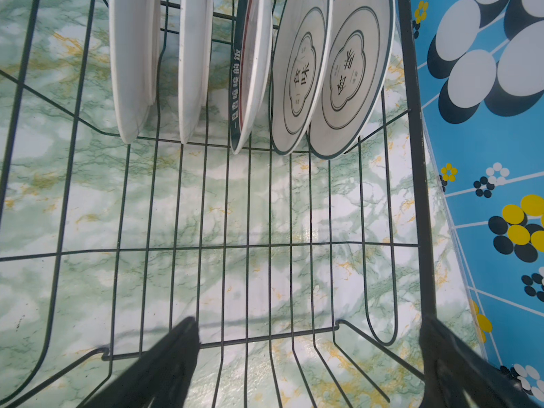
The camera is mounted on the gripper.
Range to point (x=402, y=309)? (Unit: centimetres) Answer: 31.8
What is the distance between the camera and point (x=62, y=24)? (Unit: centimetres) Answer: 31.2
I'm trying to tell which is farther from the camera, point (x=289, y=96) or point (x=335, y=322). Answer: point (x=335, y=322)
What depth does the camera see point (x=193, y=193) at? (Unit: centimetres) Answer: 30.2
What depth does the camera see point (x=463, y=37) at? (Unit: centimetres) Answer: 32.0
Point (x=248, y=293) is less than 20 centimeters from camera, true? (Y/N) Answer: N
